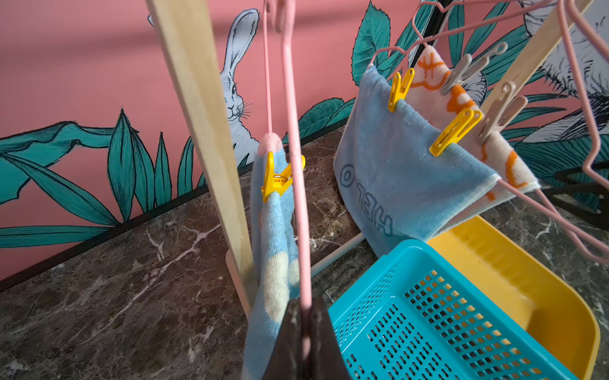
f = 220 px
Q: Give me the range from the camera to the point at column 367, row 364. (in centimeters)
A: Approx. 31.8 cm
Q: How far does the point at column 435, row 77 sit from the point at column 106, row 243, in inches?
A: Approx. 23.6 in
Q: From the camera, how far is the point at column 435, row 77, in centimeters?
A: Approx. 33.3 cm
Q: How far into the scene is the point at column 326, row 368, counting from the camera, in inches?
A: Approx. 2.4 in
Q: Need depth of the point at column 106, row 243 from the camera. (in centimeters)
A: Approx. 38.6 cm
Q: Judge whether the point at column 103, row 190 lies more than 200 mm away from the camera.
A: Yes
